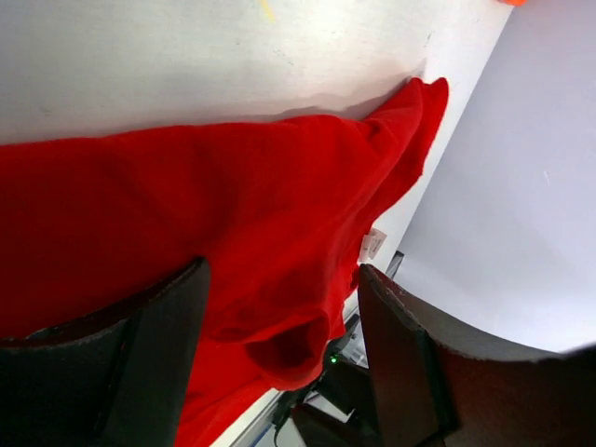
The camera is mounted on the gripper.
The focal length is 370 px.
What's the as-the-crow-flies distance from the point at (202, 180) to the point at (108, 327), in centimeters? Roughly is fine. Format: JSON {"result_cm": 5}
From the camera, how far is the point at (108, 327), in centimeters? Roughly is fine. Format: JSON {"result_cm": 8}
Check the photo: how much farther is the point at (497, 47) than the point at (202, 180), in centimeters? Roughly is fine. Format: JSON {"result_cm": 39}
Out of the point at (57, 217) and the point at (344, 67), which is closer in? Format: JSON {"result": "point at (57, 217)"}
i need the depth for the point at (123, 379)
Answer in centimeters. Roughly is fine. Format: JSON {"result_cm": 8}
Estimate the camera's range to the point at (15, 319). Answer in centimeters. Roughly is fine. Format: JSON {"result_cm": 9}
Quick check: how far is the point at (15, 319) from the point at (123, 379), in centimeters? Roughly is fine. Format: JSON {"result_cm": 3}
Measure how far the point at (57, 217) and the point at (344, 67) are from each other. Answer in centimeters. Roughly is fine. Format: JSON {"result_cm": 14}
